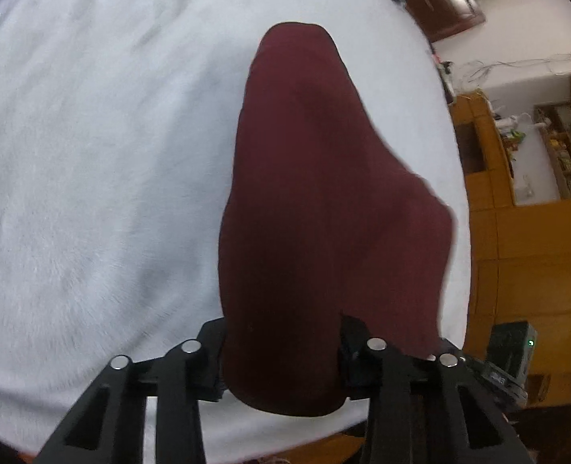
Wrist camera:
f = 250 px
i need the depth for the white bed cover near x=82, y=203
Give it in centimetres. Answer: roughly 8.9 cm
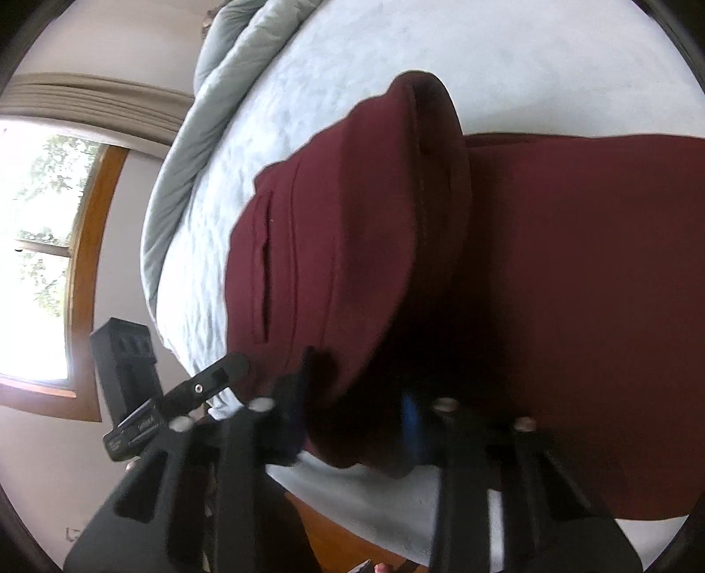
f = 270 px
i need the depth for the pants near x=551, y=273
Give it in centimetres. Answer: roughly 10.2 cm
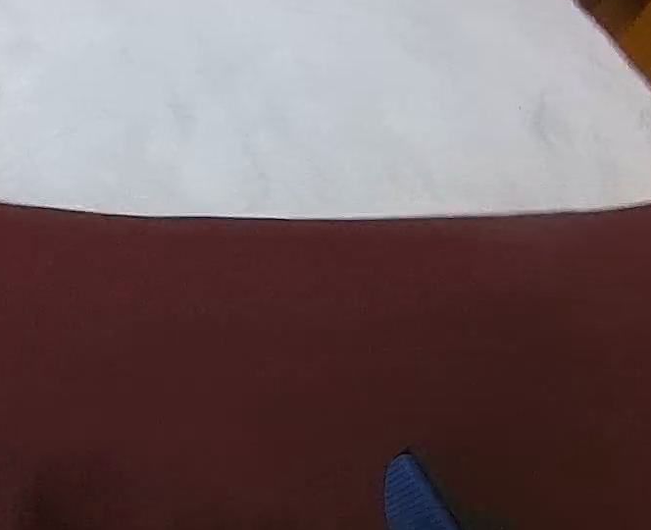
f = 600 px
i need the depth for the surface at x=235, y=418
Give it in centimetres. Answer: roughly 20.5 cm
